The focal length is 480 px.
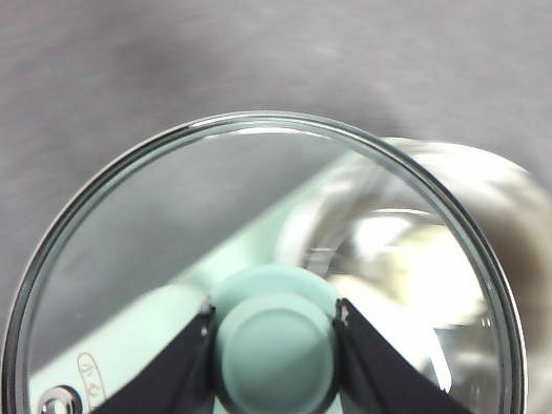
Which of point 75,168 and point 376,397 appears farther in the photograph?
point 75,168

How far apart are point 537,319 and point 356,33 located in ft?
0.922

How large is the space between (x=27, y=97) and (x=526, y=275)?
0.384 metres

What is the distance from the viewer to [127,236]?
33.5 cm

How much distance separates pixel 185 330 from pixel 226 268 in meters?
0.196

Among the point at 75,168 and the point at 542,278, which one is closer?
the point at 542,278

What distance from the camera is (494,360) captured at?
5.84 inches

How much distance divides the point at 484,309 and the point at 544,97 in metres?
0.335

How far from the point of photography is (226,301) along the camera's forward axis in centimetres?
11.3

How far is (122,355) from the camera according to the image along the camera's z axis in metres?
0.265

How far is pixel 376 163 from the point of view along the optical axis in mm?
157

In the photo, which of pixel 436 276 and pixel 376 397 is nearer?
pixel 376 397

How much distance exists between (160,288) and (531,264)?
8.57 inches

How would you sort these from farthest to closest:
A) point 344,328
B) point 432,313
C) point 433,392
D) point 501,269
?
point 432,313, point 501,269, point 344,328, point 433,392

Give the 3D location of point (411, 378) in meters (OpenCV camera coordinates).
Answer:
(0.024, 0.030, 0.084)

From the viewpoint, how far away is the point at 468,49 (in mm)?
422

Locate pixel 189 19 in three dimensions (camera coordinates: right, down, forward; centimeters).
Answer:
(-7.5, -16.3, 41.6)

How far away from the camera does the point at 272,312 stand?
0.106 m

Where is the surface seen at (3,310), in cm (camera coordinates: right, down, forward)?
(-20.1, 7.6, 35.4)

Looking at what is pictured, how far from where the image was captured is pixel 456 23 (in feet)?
1.401

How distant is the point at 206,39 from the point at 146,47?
0.051m

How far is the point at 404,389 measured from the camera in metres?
0.081

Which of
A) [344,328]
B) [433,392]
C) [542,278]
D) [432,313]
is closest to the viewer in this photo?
[433,392]
